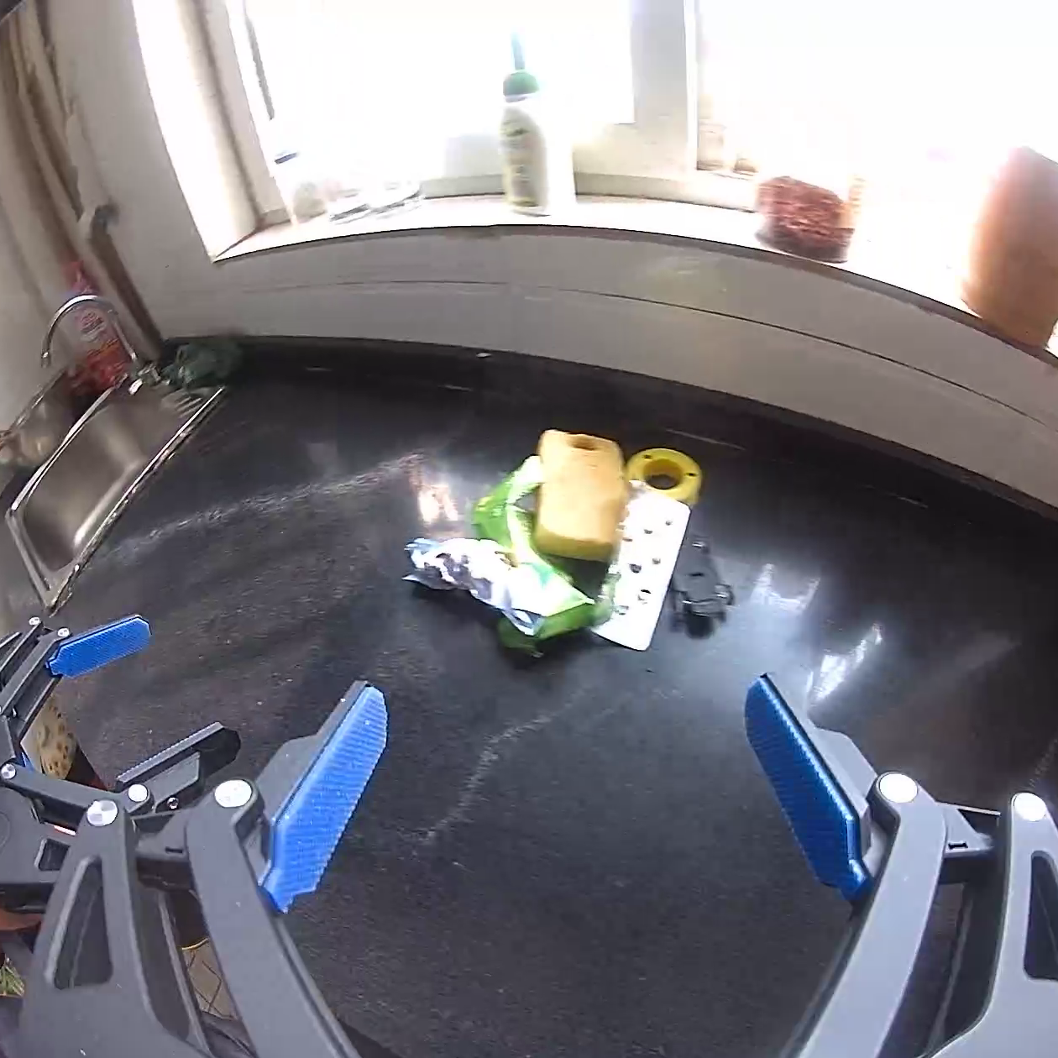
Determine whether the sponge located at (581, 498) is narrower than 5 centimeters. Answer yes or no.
no
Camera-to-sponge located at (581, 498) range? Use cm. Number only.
35.2
